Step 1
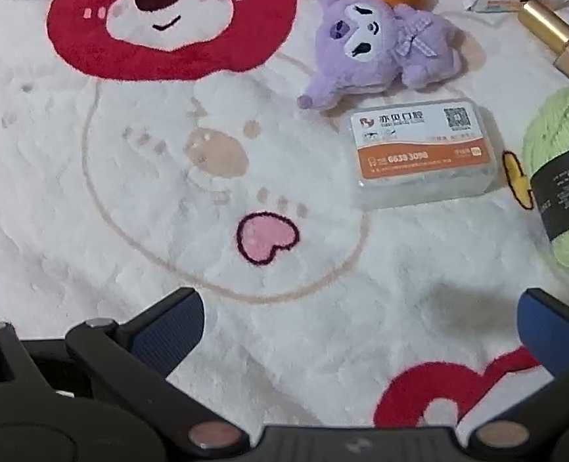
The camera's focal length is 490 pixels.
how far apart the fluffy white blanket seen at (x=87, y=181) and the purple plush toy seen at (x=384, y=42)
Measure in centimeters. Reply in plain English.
approx 23.0 cm

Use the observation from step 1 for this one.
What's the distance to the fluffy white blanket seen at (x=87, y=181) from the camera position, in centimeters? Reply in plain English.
The depth is 33.4 cm.

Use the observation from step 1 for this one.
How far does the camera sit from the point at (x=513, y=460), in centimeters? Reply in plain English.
It's 5.7 cm away.

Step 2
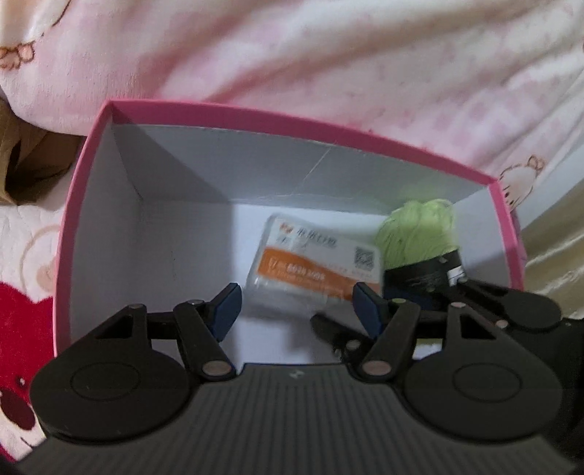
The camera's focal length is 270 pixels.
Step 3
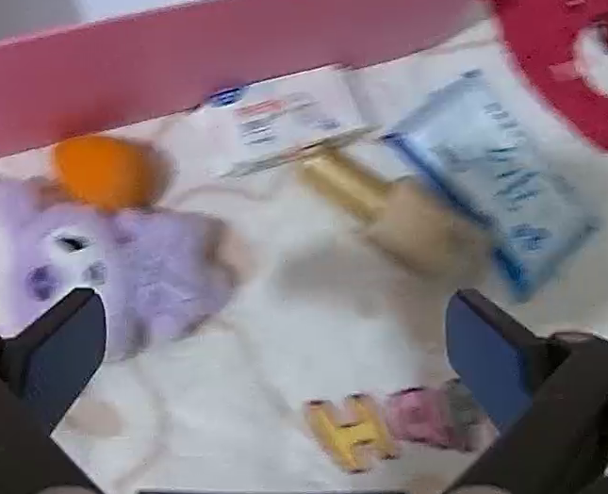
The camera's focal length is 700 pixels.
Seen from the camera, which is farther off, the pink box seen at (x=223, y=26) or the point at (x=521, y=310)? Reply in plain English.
The point at (x=521, y=310) is further.

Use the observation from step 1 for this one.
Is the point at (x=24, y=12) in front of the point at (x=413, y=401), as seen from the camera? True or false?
false

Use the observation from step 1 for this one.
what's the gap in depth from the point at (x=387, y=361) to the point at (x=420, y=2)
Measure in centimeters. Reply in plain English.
6.3 cm.

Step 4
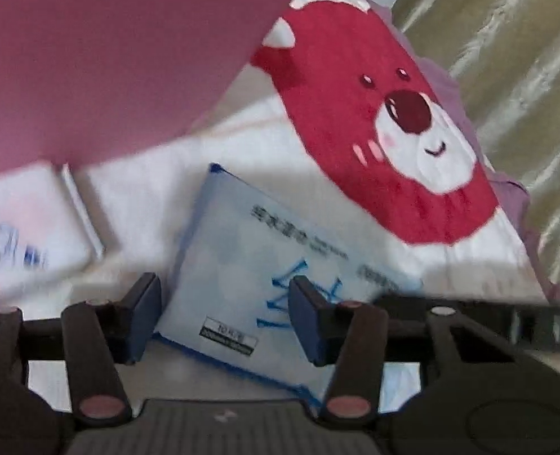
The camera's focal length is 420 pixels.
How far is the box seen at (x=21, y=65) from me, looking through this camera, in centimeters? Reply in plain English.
About 8.5 cm from the camera.

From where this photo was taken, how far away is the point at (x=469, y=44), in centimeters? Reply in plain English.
About 57.6 cm.

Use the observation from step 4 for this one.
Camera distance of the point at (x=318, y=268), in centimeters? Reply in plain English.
Roughly 17.9 cm.

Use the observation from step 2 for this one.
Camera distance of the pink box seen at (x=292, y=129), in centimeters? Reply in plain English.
I'd estimate 13.0 cm.

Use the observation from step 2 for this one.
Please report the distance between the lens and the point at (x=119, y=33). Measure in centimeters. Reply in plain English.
About 9.2 cm from the camera.

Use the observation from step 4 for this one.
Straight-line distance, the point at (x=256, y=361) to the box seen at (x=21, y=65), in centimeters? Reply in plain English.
Best guess: 13.4 cm.

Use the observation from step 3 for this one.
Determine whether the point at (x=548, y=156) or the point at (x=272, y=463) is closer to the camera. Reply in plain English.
Pretty sure it's the point at (x=272, y=463).

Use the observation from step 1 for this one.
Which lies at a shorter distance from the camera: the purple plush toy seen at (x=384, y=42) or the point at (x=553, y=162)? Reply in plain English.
The point at (x=553, y=162) is closest.

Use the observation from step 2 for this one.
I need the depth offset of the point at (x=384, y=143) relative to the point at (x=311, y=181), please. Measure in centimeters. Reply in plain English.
Close to -3.7 cm.

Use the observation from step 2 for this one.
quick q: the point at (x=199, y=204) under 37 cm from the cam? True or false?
true

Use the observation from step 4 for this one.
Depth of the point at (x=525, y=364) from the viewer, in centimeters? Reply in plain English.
That's 7.0 cm.

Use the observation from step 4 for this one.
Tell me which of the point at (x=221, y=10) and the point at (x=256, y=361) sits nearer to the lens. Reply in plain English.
The closer one is the point at (x=221, y=10).

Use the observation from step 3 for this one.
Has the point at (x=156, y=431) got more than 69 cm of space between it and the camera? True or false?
false

